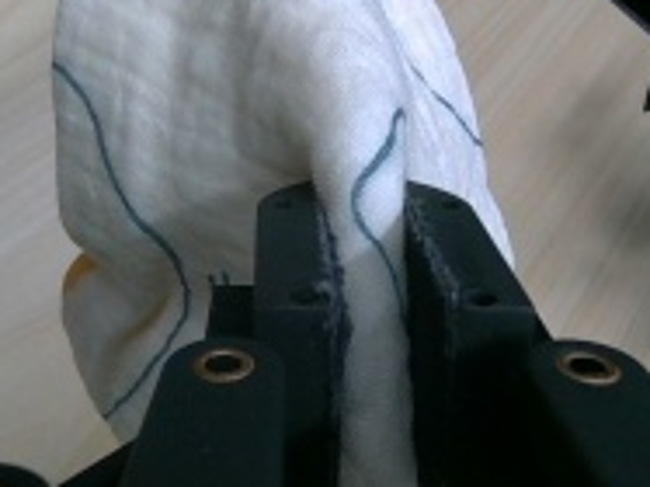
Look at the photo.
[request] depth from camera for the spot at (384, 321)
Reply in plain English.
[reply] Its depth is about 3.7 inches.
[request] I need the actual distance from the spot at (422, 109) to the spot at (314, 151), not the on-screen one. Reply in plain English.
[reply] Straight line: 1.1 inches.
[request] What's farther from the viewpoint: the spot at (422, 109) or the spot at (616, 401)? Reply in plain English.
[reply] The spot at (422, 109), by depth.
[request] the depth at the spot at (314, 151)? Reply in plain English.
[reply] Approximately 3.8 inches.
[request] between the spot at (484, 60) and the spot at (39, 384) which is further from camera
Reply in plain English.
[reply] the spot at (484, 60)
[request] What depth does the camera see the spot at (126, 193) at? Reply in plain English.
[reply] 4.6 inches or so.
